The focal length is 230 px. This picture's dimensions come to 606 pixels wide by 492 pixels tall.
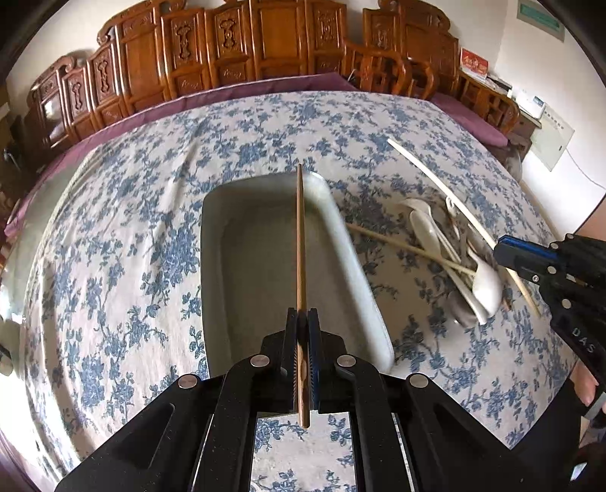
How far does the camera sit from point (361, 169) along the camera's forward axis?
320 millimetres

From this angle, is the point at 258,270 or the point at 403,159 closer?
the point at 258,270

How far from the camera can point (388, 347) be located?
14.2 centimetres

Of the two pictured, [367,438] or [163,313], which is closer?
[367,438]

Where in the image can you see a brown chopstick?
(300, 235)

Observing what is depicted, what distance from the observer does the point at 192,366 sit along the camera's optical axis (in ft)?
0.581

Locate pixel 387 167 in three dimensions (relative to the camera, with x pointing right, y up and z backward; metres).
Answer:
(0.132, 0.140, -0.327)

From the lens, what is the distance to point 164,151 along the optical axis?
0.357 metres

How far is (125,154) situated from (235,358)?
0.500 metres

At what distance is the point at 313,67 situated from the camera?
2.951 ft

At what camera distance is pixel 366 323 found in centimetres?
18.7

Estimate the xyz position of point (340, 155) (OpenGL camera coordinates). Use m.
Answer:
(0.059, 0.160, -0.337)

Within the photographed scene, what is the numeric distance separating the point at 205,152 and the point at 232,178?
10.4 centimetres

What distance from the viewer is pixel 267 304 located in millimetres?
211

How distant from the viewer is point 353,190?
0.294 meters

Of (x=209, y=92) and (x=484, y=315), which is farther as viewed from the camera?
(x=209, y=92)

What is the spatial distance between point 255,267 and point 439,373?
0.214 m

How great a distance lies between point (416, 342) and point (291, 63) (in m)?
1.258

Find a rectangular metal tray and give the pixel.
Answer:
[350, 272]
